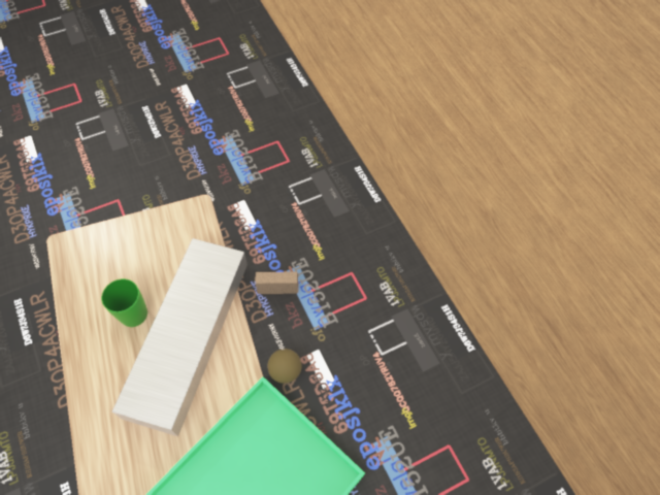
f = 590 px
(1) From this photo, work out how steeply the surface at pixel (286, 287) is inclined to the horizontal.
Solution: 88 deg
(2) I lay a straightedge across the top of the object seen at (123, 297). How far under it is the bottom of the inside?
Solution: 6.0 cm
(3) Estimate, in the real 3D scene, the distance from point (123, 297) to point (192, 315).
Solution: 10.8 cm
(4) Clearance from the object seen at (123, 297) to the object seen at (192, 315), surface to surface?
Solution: 2.3 cm
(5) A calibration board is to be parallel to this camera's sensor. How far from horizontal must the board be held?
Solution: 29 deg
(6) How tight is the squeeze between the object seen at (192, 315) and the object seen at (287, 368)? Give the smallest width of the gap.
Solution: 7.9 cm
